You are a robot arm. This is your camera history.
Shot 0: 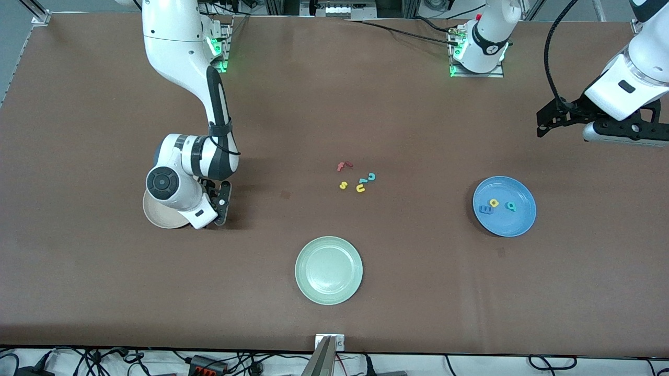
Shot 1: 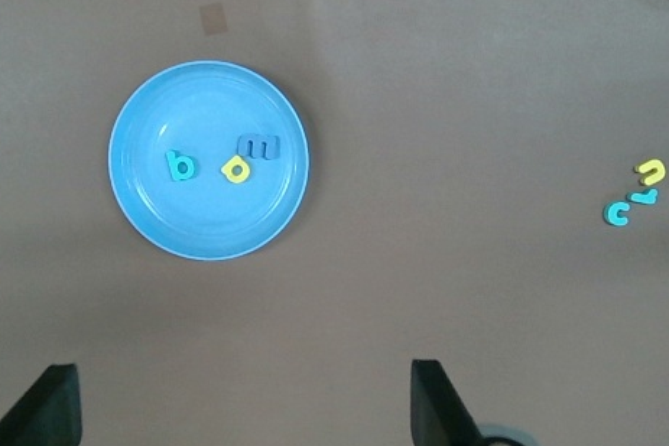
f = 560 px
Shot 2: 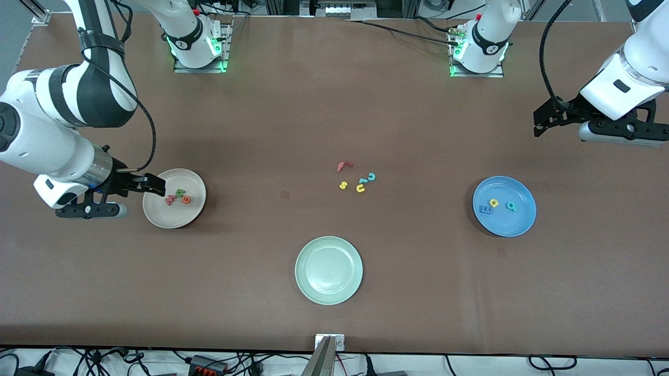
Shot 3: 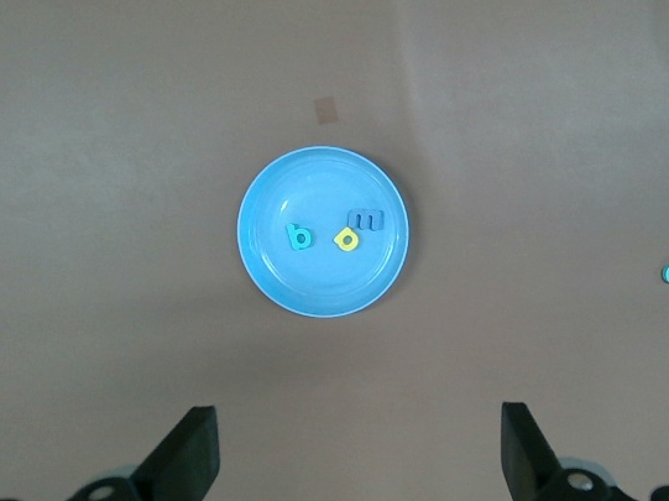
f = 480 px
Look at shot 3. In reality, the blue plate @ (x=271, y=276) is 0.199 metres wide.
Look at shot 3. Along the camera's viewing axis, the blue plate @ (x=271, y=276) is 0.569 metres out.
